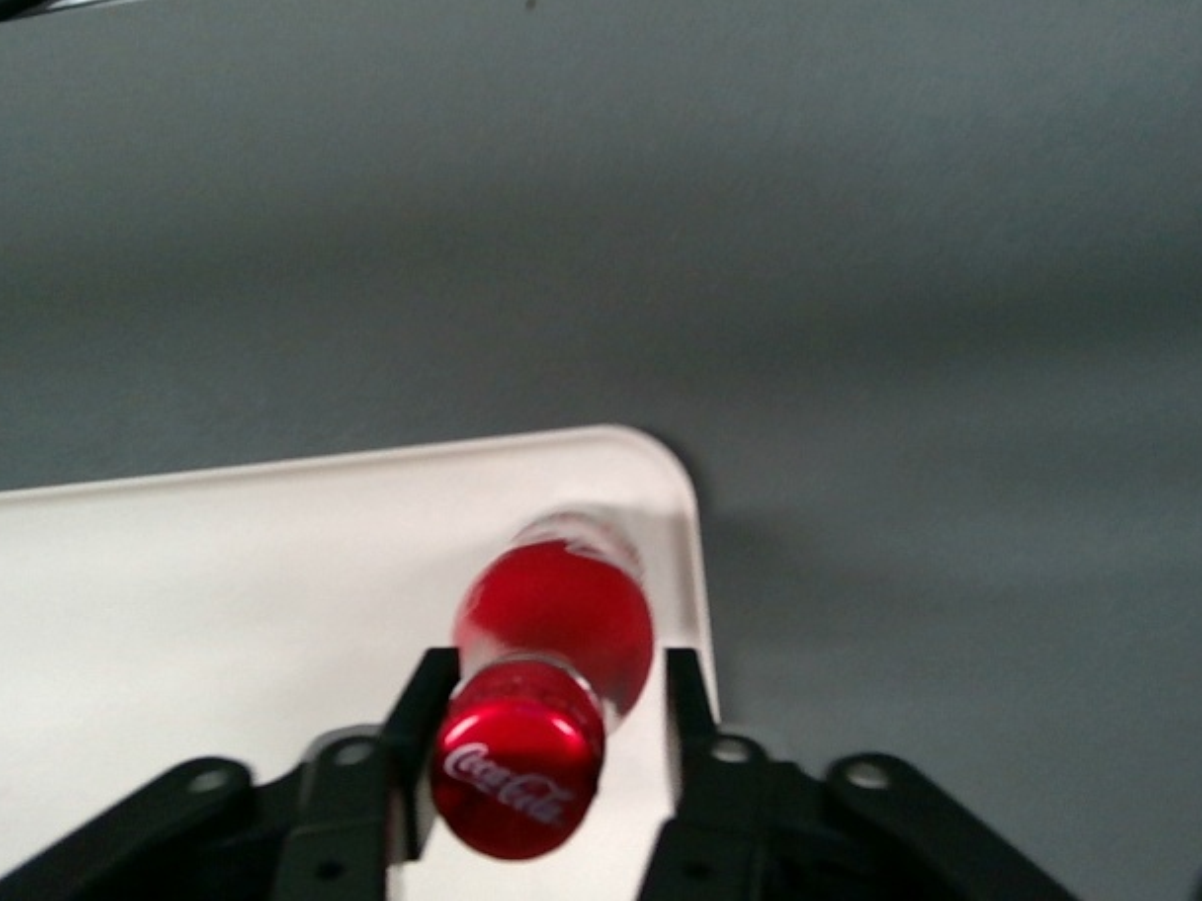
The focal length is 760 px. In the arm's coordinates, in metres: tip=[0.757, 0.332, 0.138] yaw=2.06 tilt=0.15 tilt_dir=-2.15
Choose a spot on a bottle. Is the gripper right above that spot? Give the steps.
Bottle: pixel (554, 613)
Where the gripper would land: (552, 689)
Error right in the image ≈ -0.001 m
Error up in the image ≈ 0.012 m
Image right, in the arm's axes = (cos(yaw), sin(yaw)) = (cos(2.06), sin(2.06)) = (-0.470, 0.883)
Image up, in the arm's axes = (-sin(yaw), cos(yaw)) = (-0.883, -0.470)
Move = error right × image right + error up × image up = -0.001 × (-0.470, 0.883) + 0.012 × (-0.883, -0.470) = (-0.010, -0.007) m
Goal = tip + move = (0.757, 0.332) + (-0.010, -0.007) = (0.747, 0.325) m
Distance to move = √((-0.010)² + (-0.007)²) = 0.012 m
Lined up (within 0.02 m)? 0.012 < 0.02, so yes
